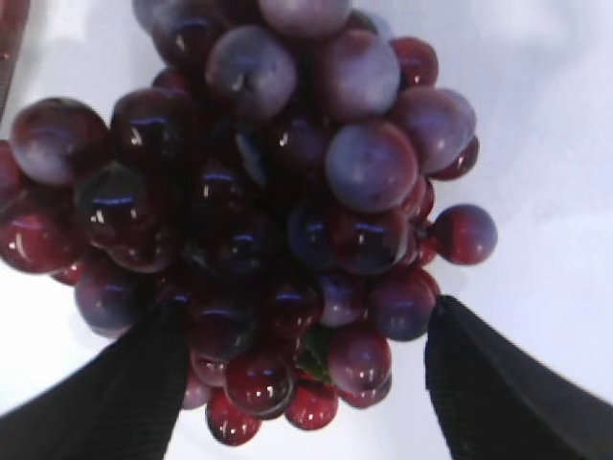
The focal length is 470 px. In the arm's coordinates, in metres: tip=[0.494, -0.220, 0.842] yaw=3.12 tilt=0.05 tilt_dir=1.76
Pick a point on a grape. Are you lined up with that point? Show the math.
Grape: at (371, 160)
Going straight down, the gripper lands at: (304, 310)
Gap right in the picture ≈ 0.012 m
Gap up in the picture ≈ 0.045 m
Picture right, in the arm's axes = (cos(yaw), sin(yaw)) = (cos(3.12), sin(3.12)) = (-1.000, 0.022)
Picture up, in the arm's axes = (-sin(yaw), cos(yaw)) = (-0.022, -1.000)
Move = gap right × picture right + gap up × picture up = 0.012 × (-1.000, 0.022) + 0.045 × (-0.022, -1.000) = (-0.013, -0.045) m
Goal = tip + move = (0.494, -0.220) + (-0.013, -0.045) = (0.481, -0.265) m
Distance to move = √((-0.013)² + (-0.045)²) = 0.047 m
Lined up (within 0.02 m)? 0.047 ≥ 0.02, so no
